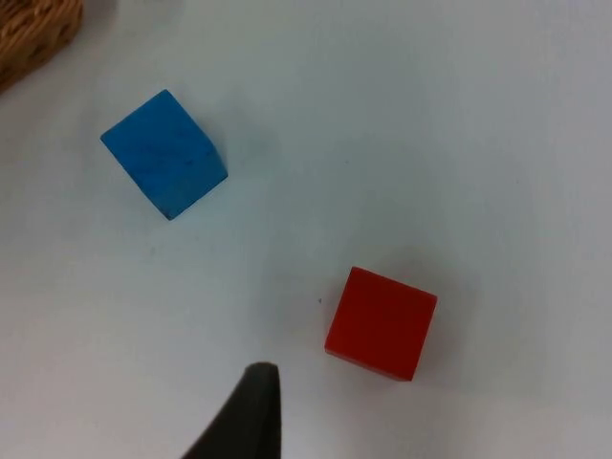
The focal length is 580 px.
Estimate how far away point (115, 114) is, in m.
0.402
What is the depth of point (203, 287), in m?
0.369
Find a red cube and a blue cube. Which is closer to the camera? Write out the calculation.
Red cube: at (382, 324), depth ~ 30.9 cm
Blue cube: at (164, 154), depth ~ 34.1 cm
Depths: 30.9 < 34.1
Answer: red cube
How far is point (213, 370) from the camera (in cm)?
35.6
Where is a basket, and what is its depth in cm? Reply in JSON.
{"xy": [29, 32], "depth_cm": 35.1}
